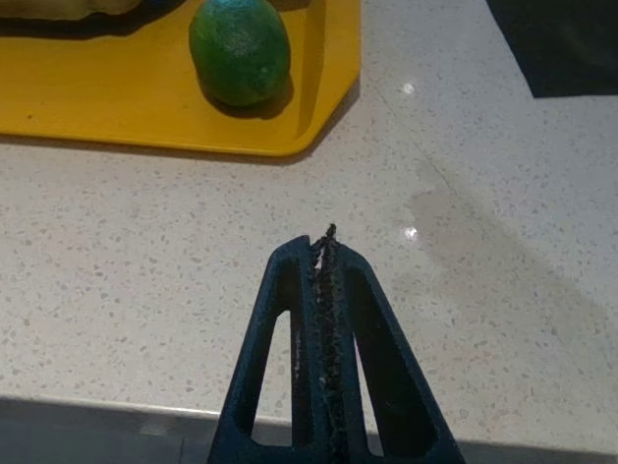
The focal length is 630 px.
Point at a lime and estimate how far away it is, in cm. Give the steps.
Location: (240, 45)
Edge pixels: (193, 61), (285, 32)
Size in the image = sqrt((285 - 193)^2 + (61 - 32)^2) = 96 px
Actual size ≈ 5.9 cm
Depth = focal length * actual size / size in the image = 630 * 5.9 / 96 = 38.7 cm
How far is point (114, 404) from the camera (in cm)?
32.6
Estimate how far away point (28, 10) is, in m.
0.439
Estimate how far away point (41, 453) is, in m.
1.199
